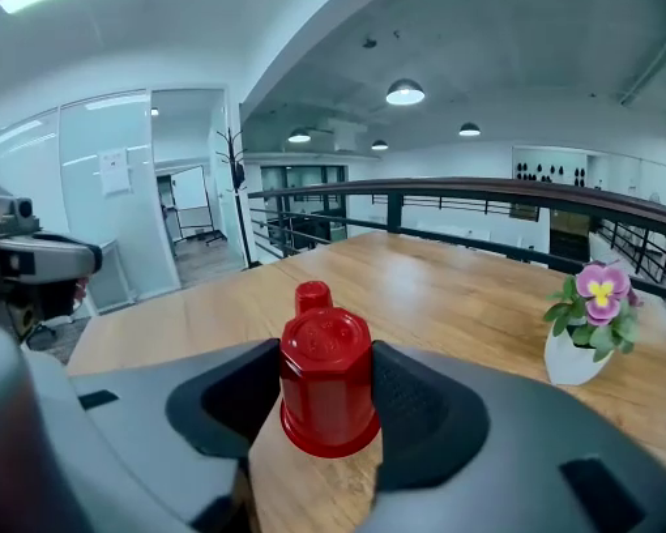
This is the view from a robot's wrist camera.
The spot at (220,291) appears at a camera distance of 0.4 m.
The spot at (414,89) appears at a camera distance of 1.7 m.
The spot at (250,133) appears at a camera distance of 4.3 m.
The spot at (342,286) appears at a camera distance of 0.4 m.
The spot at (145,256) appears at a camera distance of 1.7 m.
The spot at (286,113) appears at a camera distance of 4.3 m.
As far as I can tell, the spot at (238,209) is 2.1 m from the camera.
Measured point to point, the spot at (250,133) and the spot at (342,286) are 5.7 m apart.
